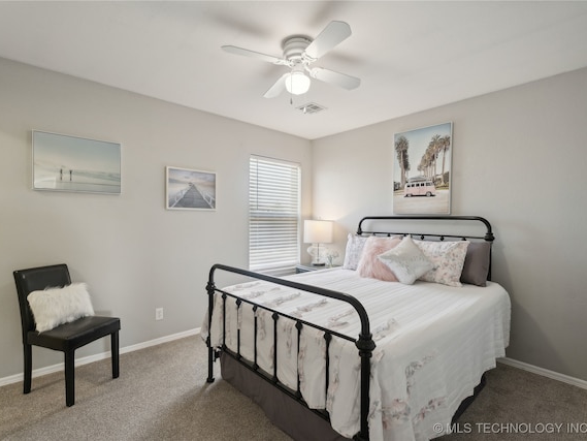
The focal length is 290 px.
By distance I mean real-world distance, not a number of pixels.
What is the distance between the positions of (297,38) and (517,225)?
8.15 ft

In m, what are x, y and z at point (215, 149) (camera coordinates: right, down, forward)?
(-0.94, -0.85, 3.50)

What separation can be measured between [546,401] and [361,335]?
6.49 ft

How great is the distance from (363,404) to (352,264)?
2157mm

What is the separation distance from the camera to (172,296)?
10.4 ft

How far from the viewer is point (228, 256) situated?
143 inches

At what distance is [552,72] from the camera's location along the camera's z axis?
2442 millimetres

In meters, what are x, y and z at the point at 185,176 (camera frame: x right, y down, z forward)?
(-1.20, -0.49, 3.24)

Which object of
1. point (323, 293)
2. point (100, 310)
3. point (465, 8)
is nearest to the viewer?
point (323, 293)

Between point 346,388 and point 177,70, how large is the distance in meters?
2.62

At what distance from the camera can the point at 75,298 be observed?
2.34 m

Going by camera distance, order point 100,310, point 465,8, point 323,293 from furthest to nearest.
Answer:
point 100,310 > point 465,8 > point 323,293

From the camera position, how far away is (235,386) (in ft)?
7.43

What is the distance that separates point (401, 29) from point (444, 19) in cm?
24

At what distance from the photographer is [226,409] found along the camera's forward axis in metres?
2.03

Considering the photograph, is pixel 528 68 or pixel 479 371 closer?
pixel 479 371

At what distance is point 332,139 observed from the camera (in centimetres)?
429

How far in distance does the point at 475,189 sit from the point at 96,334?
3.59m

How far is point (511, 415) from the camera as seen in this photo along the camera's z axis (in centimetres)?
199

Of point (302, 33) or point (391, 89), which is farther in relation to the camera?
point (391, 89)

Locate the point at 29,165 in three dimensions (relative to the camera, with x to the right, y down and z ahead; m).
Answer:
(-2.15, -0.45, 2.37)

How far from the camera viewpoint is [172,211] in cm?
317

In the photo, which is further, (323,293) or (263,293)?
(263,293)
